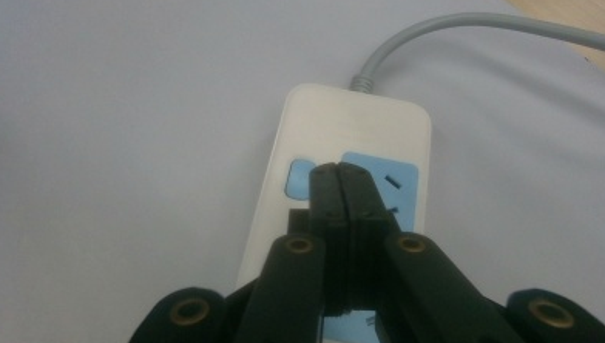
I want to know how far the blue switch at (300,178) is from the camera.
14.7 cm
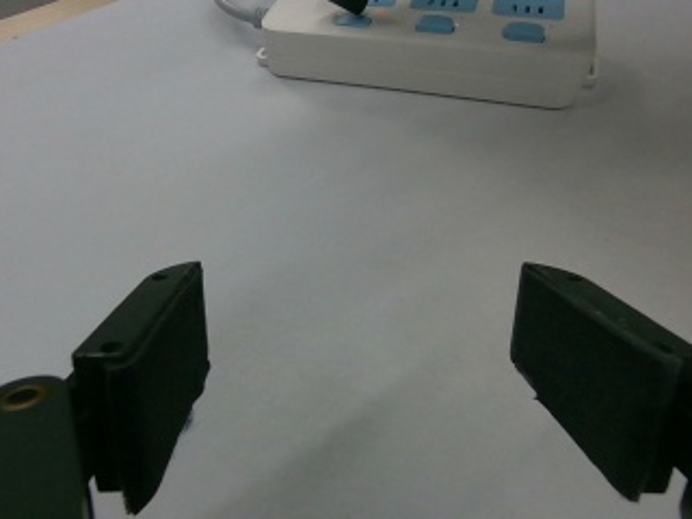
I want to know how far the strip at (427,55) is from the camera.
23.6 cm
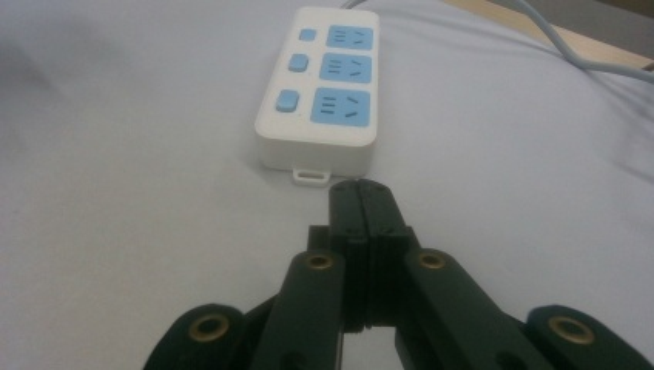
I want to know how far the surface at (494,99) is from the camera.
26.5 cm
